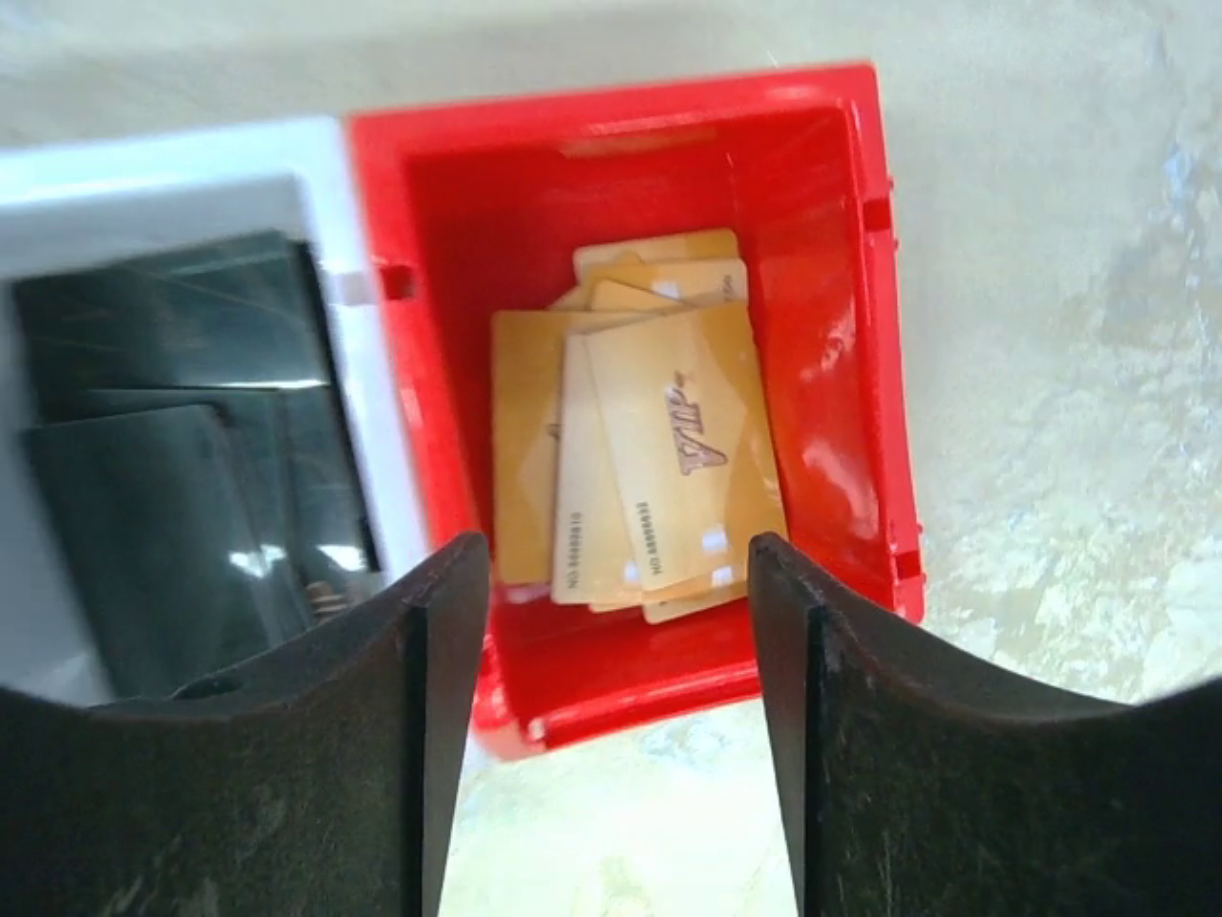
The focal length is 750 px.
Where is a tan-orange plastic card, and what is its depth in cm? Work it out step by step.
Location: (676, 377)
Edges: (663, 315), (720, 566)
Apparent span = √((720 − 663)² + (566 − 315)²) = 257 px
Actual span ≈ 8.5 cm
Distance from the camera = focal length × actual span / apparent span = 750 × 8.5 / 257 = 24.8 cm
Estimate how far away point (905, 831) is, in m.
0.068
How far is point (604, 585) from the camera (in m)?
0.244
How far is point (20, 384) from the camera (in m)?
0.203
